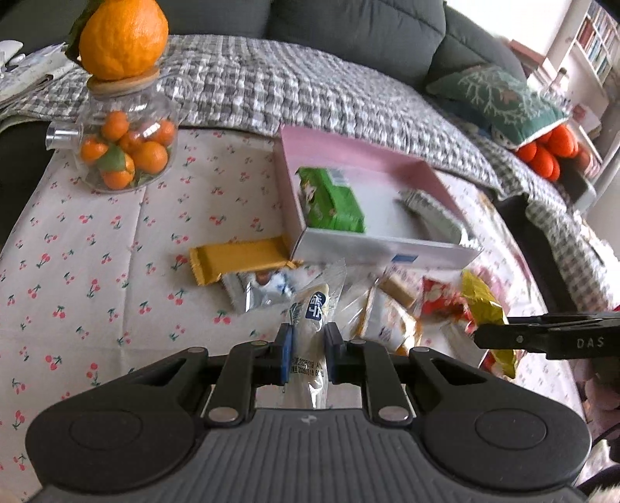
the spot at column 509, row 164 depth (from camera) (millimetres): 605
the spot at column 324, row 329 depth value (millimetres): 129
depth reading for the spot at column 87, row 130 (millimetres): 206
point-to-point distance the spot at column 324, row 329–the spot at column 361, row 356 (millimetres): 34
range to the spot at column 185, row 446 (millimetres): 46
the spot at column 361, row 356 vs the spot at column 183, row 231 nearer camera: spot at column 361, row 356
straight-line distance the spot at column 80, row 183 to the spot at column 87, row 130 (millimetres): 79
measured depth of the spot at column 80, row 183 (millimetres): 255
